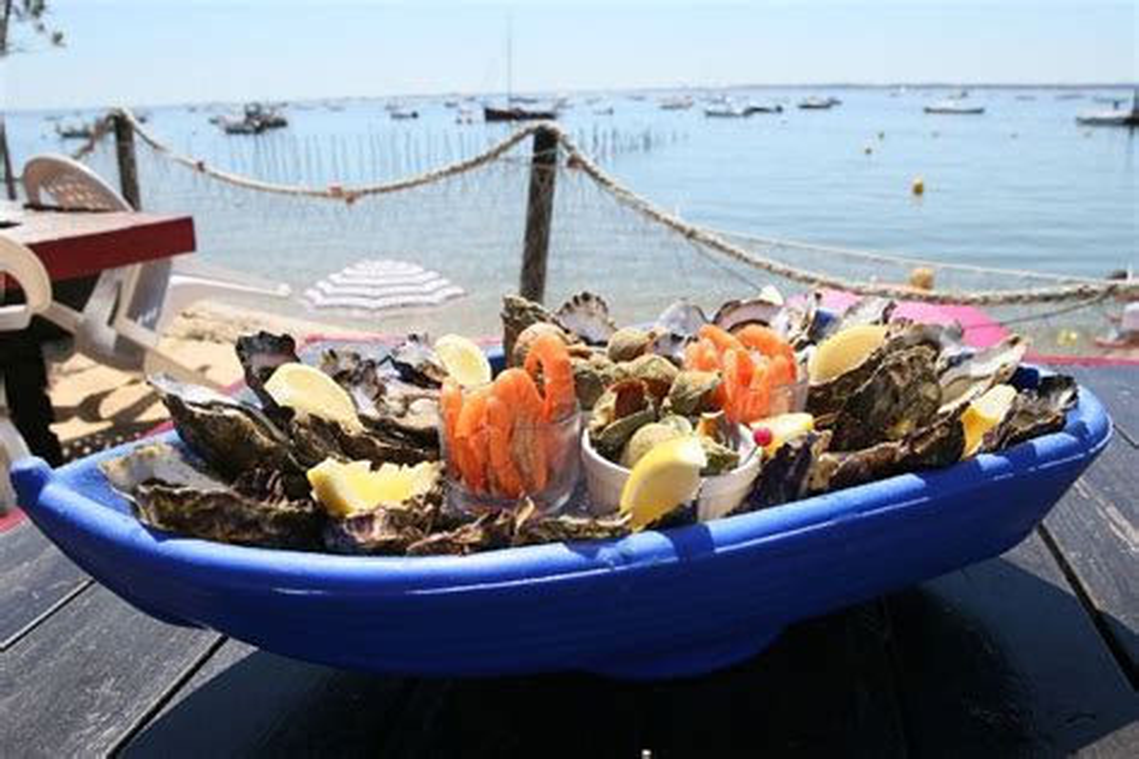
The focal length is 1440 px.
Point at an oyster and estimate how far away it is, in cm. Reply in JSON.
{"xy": [215, 500], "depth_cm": 70.0}
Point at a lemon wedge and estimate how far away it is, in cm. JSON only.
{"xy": [368, 483], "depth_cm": 75.4}
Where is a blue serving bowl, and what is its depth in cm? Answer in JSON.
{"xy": [570, 582], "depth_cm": 68.5}
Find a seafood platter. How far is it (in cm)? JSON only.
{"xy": [570, 483], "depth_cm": 78.3}
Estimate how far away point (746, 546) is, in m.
0.708
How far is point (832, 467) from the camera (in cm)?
76.7
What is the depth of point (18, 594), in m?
0.968
